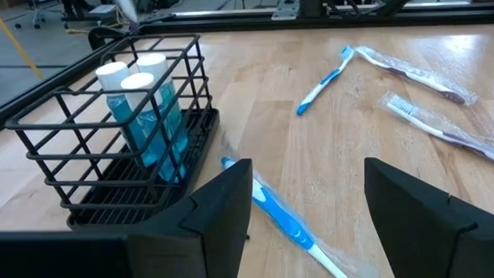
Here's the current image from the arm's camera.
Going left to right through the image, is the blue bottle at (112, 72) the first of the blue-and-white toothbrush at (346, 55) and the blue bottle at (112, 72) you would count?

yes

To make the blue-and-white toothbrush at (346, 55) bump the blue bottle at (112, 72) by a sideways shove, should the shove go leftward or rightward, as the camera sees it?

leftward

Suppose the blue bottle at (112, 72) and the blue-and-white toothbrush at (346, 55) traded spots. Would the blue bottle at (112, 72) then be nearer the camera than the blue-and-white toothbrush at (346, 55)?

no

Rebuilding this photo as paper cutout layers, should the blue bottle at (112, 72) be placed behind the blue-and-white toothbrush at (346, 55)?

no

